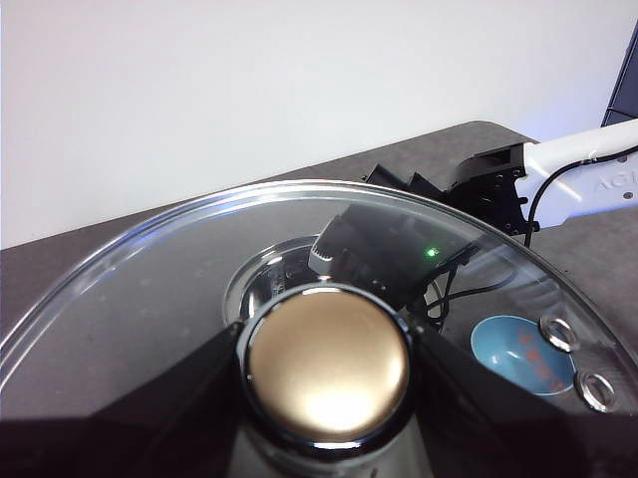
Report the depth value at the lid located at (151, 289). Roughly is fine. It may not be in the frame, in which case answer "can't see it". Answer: around 19 cm
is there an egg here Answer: no
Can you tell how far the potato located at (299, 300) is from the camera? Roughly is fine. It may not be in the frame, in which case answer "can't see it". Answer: can't see it
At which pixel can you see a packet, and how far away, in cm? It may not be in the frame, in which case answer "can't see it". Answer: can't see it
